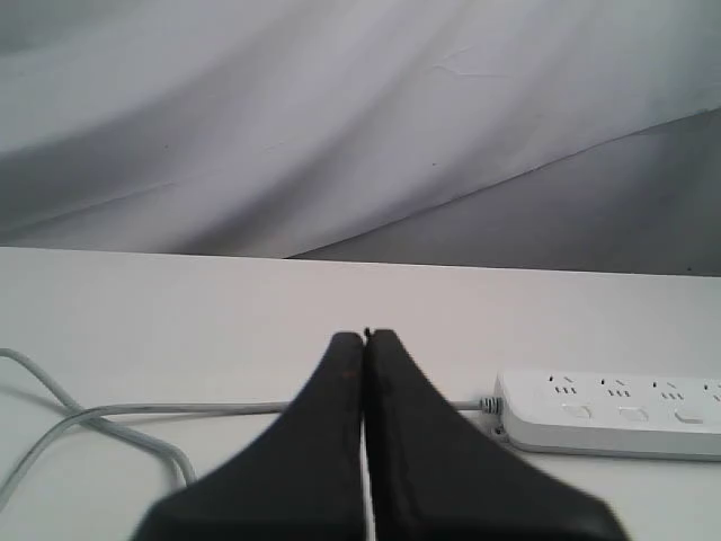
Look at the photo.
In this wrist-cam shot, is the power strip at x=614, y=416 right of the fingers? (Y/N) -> Y
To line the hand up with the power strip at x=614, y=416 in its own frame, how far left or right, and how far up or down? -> 18.6 centimetres to the right / 19.0 centimetres down
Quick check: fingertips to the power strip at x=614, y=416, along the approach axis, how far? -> 24.0 centimetres
